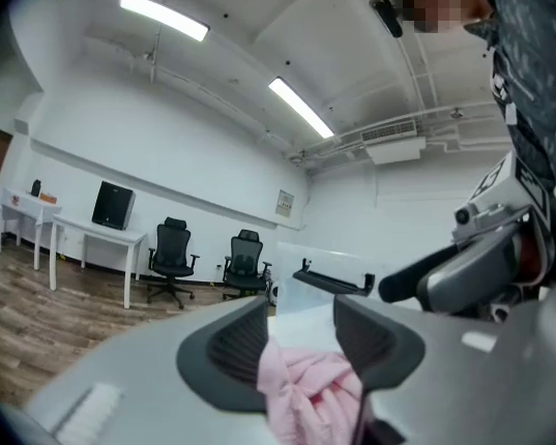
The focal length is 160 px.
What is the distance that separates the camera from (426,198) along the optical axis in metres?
1.855

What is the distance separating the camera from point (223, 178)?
2.620 m

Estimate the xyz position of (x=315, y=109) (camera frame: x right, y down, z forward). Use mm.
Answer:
(569, -1877, 2179)

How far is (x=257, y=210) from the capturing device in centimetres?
305.8

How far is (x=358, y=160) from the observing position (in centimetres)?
286.0

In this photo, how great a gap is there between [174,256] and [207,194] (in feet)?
3.557

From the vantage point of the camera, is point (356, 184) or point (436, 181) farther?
point (356, 184)

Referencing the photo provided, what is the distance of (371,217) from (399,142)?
1.376m

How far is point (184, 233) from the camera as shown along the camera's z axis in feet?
7.392

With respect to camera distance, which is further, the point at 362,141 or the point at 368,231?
the point at 368,231

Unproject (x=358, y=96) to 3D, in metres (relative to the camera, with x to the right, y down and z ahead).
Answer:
(1.031, -1.699, 1.566)

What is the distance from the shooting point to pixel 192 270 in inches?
74.73

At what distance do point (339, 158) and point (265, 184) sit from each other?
177.8 cm

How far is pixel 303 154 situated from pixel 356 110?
1.238 meters

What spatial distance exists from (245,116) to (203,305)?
294.5 centimetres

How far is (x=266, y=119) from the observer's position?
2.542m

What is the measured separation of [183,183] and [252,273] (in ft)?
5.734

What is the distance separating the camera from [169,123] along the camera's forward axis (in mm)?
1992

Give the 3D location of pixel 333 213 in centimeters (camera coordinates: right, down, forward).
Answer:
(118.1, -18.6, 316.3)

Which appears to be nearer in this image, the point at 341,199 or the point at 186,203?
the point at 186,203

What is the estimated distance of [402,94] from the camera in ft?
4.683
